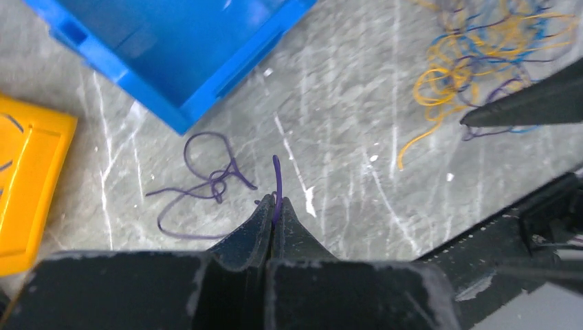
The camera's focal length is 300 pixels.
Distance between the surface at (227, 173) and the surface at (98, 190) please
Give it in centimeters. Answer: 11.0cm
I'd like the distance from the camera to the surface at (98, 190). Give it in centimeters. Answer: 25.1cm
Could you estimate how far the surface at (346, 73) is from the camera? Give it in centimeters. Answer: 30.5cm
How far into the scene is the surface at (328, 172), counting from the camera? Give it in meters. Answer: 0.309m
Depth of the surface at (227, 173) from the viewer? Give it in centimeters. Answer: 28.0cm
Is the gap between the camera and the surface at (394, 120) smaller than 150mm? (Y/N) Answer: N
